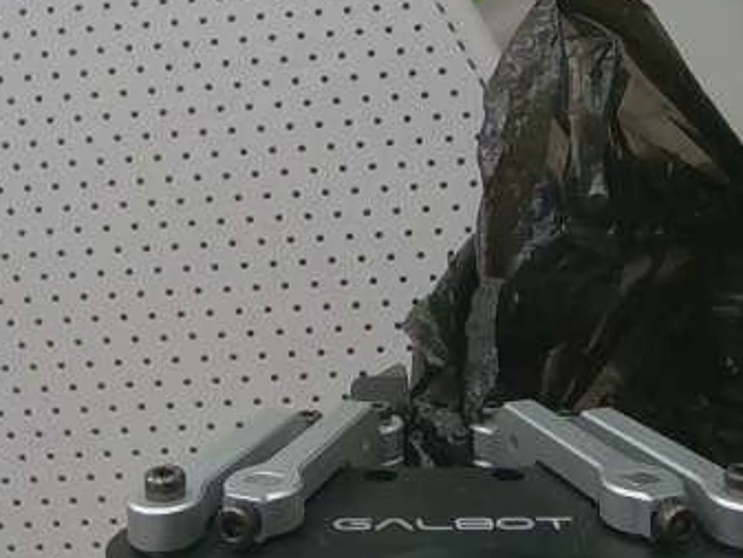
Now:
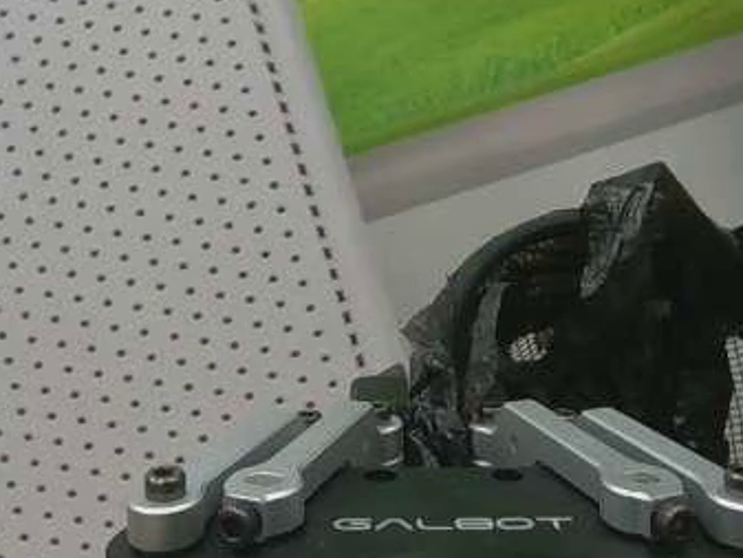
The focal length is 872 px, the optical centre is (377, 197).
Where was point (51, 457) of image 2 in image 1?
[261, 327]
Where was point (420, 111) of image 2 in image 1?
out of view
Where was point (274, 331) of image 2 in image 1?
[445, 168]
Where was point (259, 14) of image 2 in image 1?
out of view
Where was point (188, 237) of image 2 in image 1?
[343, 96]
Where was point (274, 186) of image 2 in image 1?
[414, 31]
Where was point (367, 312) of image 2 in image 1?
hidden
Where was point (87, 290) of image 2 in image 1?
[258, 166]
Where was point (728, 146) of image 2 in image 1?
out of view
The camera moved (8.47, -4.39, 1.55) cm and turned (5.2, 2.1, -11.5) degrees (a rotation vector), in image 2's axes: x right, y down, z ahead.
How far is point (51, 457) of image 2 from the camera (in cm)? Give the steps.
Match in image 1: (261, 327)
Lens distortion: small
Corrected for the turn = (261, 327) rotated by (-5.2, -2.1, 11.5) degrees = (194, 380)
Shift in x = 194 − 51 = 143 px
Pixels from centre = 194 − 377 = -183 px
Depth = (focal length × move right − pixels from centre × move ahead) / shift = (872 × 8.47 − (-183) × 1.55) / 143 = (7385.84 − (-283.65)) / 143 = 7669.49 / 143 = 53.6 cm
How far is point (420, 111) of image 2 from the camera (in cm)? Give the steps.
Match in image 1: out of view, so can't triangulate
Depth by eye ≈ 109.0 cm
